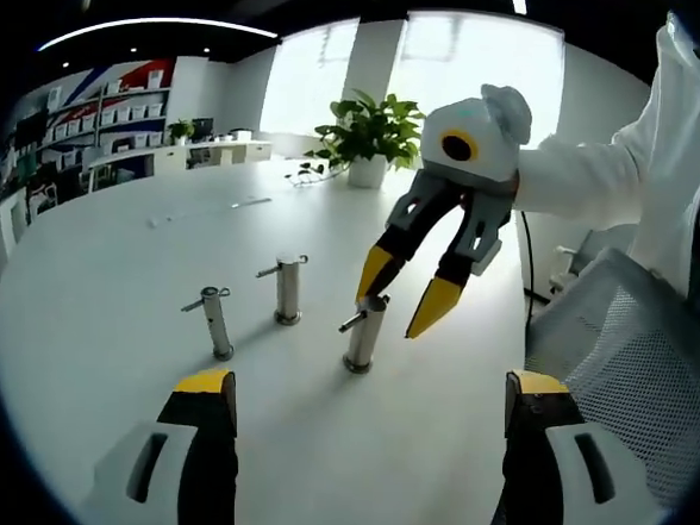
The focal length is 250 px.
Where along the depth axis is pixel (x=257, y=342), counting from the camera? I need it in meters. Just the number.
0.202

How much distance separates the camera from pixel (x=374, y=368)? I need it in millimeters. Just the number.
199

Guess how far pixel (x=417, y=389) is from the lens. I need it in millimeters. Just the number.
183

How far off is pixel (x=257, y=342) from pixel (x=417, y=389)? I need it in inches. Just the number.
5.6

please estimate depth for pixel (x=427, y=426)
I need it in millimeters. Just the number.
152

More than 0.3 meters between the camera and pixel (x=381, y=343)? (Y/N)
N

